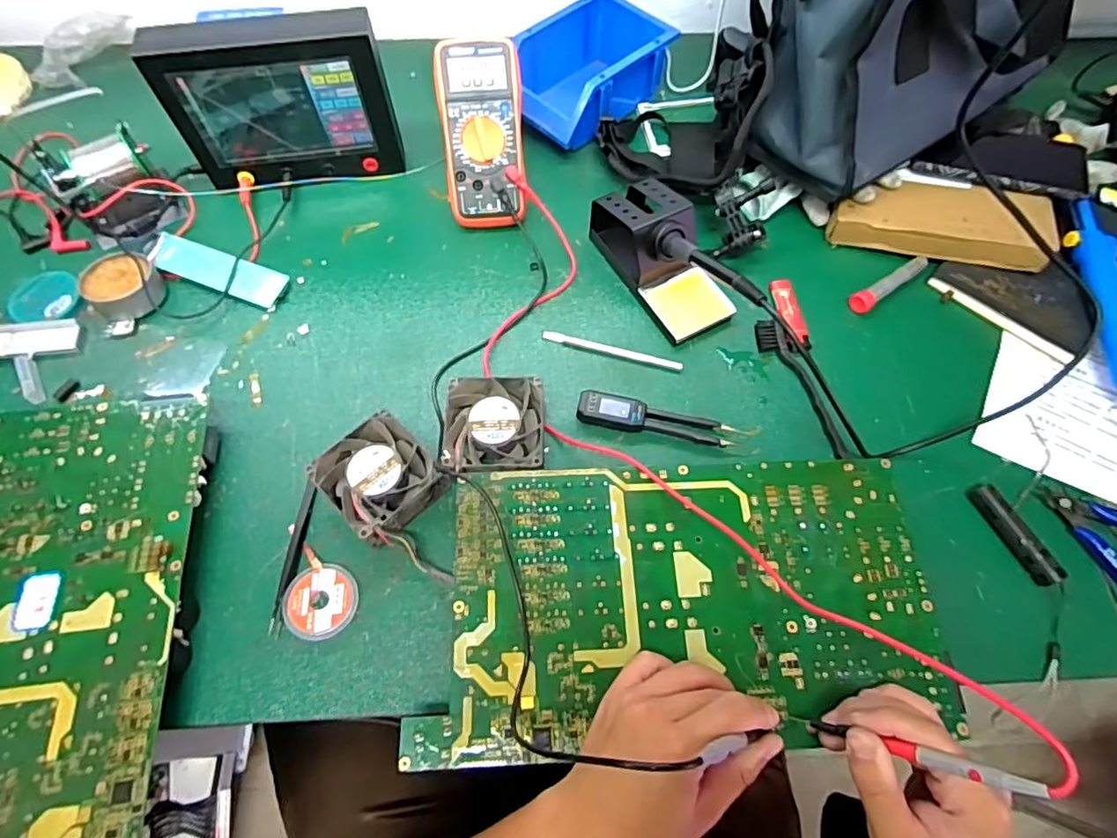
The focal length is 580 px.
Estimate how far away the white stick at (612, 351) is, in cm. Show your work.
Opposite edges: (542, 335), (682, 368)
Actual size ≈ 13.7 cm
Apparent size = √((682 - 542)² + (368 - 335)²) = 144 px
Distance from the camera = focal length × actual size / apparent size = 580 × 13.7 / 144 = 55.2 cm
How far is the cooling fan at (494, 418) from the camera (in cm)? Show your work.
Opposite edges: (443, 422), (544, 422)
Actual size ≈ 8.5 cm
Apparent size = 544 - 443 = 101 px
Distance from the camera = focal length × actual size / apparent size = 580 × 8.5 / 101 = 48.8 cm
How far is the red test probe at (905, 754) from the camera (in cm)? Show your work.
Opposite edges: (786, 718), (1049, 794)
Actual size ≈ 15.5 cm
Apparent size = √((1049 - 786)² + (794 - 718)²) = 274 px
Distance from the camera = focal length × actual size / apparent size = 580 × 15.5 / 274 = 32.8 cm
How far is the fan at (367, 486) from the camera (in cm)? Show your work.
Opposite edges: (343, 437), (414, 519)
Actual size ≈ 8.8 cm
Apparent size = √((414 - 343)² + (519 - 437)²) = 108 px
Distance from the camera = focal length × actual size / apparent size = 580 × 8.8 / 108 = 47.3 cm
